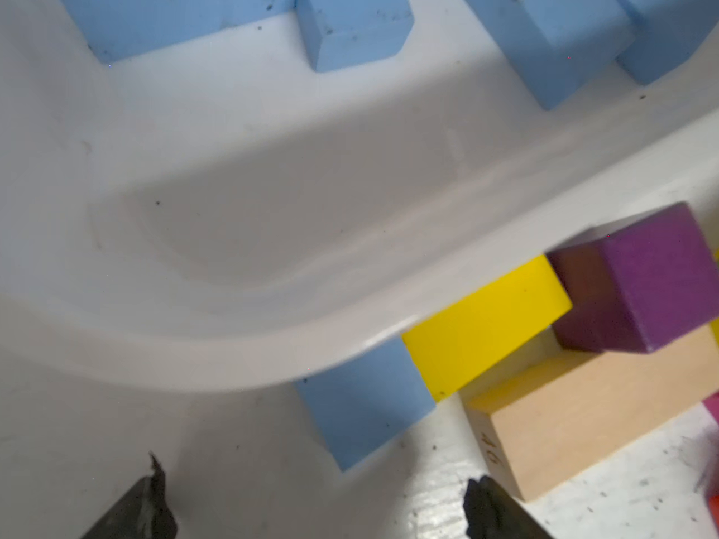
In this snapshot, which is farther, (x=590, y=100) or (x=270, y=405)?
(x=590, y=100)

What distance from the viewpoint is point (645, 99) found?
14.5 cm

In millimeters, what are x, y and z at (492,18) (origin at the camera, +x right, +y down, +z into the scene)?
(42, -77, 132)

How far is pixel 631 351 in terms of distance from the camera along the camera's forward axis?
107mm

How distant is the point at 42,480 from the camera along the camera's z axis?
0.088m

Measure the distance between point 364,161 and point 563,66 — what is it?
6.6 centimetres

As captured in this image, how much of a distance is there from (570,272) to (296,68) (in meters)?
0.099

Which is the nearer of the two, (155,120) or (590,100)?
(155,120)

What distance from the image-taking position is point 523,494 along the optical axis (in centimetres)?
10.6

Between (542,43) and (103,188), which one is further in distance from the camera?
(542,43)

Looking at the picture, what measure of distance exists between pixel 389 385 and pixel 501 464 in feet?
0.133

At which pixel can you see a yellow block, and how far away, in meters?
(475, 331), 0.110 meters

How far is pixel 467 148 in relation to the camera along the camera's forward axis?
128mm

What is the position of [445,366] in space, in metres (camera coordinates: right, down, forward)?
(0.023, 0.025, 0.107)

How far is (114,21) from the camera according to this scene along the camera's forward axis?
92 mm

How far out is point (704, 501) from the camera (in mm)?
136

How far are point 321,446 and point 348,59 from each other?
4.28 inches

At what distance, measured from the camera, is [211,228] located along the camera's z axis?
105 mm
